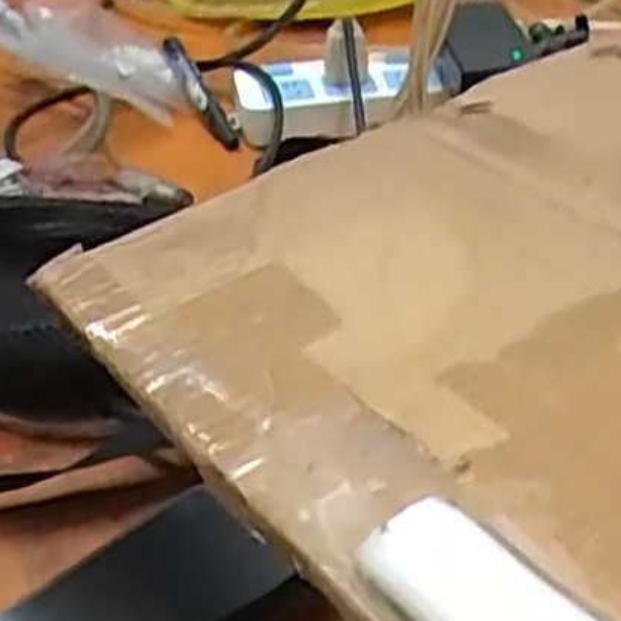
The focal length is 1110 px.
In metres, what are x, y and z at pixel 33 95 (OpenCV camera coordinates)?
(-0.211, -0.164, 0.843)

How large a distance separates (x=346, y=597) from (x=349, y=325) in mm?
108

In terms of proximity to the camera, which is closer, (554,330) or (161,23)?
(554,330)

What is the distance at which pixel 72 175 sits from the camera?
643 mm

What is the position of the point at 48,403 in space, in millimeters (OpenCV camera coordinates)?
(-120, 43, 507)

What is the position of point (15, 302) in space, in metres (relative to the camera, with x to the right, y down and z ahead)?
(-0.133, -0.003, 0.499)

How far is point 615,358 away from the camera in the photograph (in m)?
0.30

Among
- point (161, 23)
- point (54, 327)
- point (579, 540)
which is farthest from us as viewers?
point (161, 23)

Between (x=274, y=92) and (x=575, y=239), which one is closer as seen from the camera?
(x=575, y=239)

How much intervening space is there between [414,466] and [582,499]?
0.04 m

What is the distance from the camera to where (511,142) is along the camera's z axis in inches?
16.35

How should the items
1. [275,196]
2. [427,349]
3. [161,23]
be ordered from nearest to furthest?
[427,349], [275,196], [161,23]

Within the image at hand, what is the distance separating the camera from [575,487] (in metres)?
0.26

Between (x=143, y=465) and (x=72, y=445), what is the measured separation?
40 mm

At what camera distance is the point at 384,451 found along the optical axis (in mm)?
275

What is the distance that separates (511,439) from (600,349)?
48 mm

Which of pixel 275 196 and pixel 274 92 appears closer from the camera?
pixel 275 196

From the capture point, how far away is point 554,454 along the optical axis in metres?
0.27

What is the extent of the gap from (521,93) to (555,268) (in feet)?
0.41

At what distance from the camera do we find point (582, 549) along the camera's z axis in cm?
24.3

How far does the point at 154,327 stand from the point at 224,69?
493 mm

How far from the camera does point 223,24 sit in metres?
0.90

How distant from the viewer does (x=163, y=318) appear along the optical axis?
1.124ft
